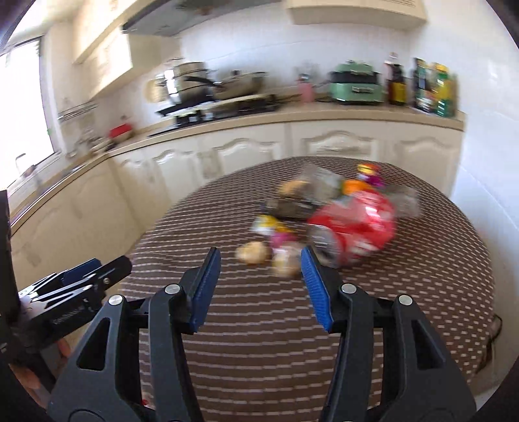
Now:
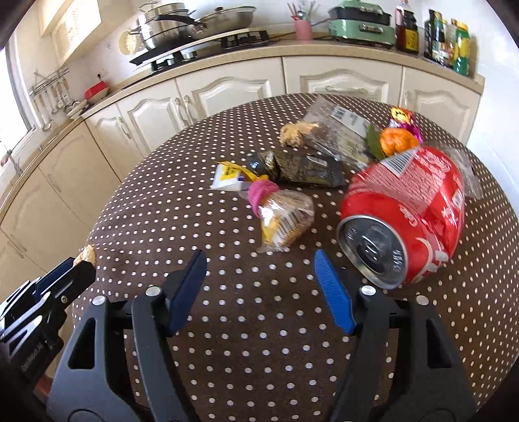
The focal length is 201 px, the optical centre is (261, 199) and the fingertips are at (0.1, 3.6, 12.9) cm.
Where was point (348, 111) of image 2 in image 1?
[329, 171]
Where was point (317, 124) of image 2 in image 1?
[306, 182]
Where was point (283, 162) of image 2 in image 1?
[281, 206]
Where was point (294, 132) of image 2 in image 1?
[291, 187]
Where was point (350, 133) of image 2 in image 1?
[326, 186]
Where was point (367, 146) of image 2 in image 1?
[337, 193]
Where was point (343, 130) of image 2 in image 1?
[323, 184]
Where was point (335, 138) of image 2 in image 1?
[316, 190]
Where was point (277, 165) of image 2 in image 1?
[276, 208]
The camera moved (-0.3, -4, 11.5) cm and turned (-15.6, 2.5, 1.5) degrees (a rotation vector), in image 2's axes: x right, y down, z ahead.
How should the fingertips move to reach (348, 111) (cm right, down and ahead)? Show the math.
Match in image 1: (329, 171)
Lens distortion: too large to triangulate
Depth by eye ≈ 21.3 cm
Right of the camera ≈ 10.8 cm
Down from the camera ≈ -10.8 cm
Offset = (right, down, depth) − fingertips = (10.8, -10.8, 21.3) − (0.1, 3.6, 12.9) = (10.7, -14.4, 8.4) cm
Between the fingers? no
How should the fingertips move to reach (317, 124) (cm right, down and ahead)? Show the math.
Match in image 1: (306, 182)
Lens distortion: too large to triangulate
Depth by eye ≈ 20.2 cm
Right of the camera ≈ 6.1 cm
Down from the camera ≈ -8.2 cm
Offset = (right, down, depth) − fingertips = (6.1, -8.2, 20.2) − (0.1, 3.6, 12.9) = (6.0, -11.8, 7.3) cm
Between the fingers? no
